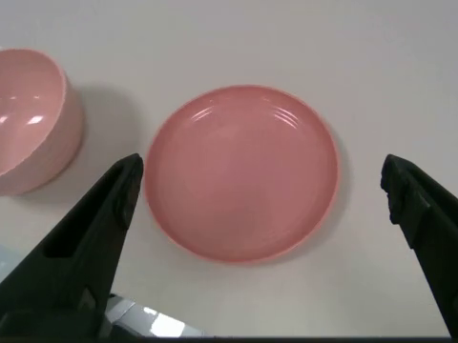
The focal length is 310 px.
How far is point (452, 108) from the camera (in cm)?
28.1
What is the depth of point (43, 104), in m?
0.31
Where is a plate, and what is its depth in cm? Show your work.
Location: (239, 171)
Endpoints: (241, 85), (241, 262)
Span in the image = 262 − 85 = 177 px
True span ≈ 16.2 cm
Depth = focal length × true span ÷ span in the image = 310 × 16.2 ÷ 177 = 28.4 cm
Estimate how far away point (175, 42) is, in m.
0.36
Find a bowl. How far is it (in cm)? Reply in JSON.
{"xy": [1, 120], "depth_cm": 32.2}
